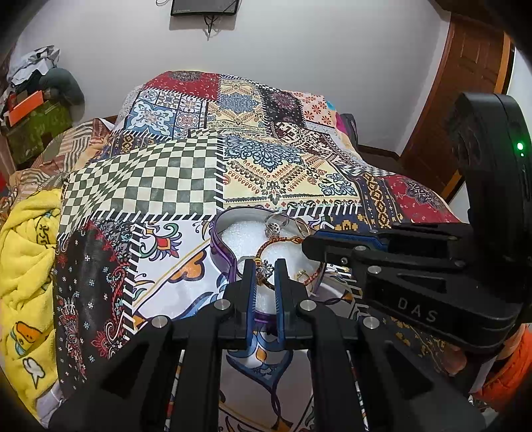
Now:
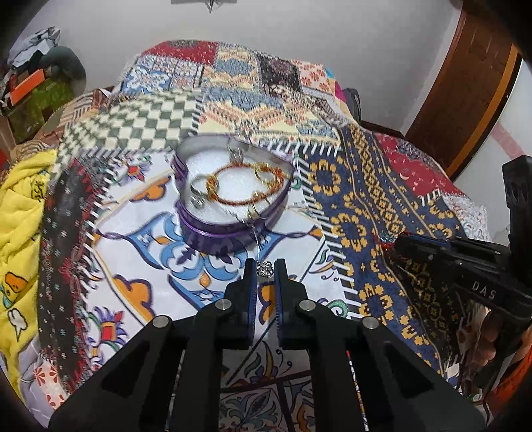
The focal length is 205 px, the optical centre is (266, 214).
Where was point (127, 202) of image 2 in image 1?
[165, 282]
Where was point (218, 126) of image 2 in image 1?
[244, 189]
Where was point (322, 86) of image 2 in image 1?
[324, 119]
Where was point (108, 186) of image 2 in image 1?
[136, 259]
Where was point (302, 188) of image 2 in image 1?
hidden
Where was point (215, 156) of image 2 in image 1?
[251, 229]
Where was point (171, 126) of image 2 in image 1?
[193, 187]
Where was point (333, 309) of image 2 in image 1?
hidden
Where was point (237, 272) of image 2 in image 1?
hidden
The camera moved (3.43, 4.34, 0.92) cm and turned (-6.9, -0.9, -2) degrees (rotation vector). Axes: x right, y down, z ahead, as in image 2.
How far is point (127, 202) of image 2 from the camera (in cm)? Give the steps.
Match in image 1: (165, 282)
Lens distortion: too large to triangulate
Depth ≈ 14.0 cm
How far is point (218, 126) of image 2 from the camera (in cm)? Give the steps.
Match in image 1: (244, 189)
Lens distortion: too large to triangulate
Depth ≈ 21.0 cm
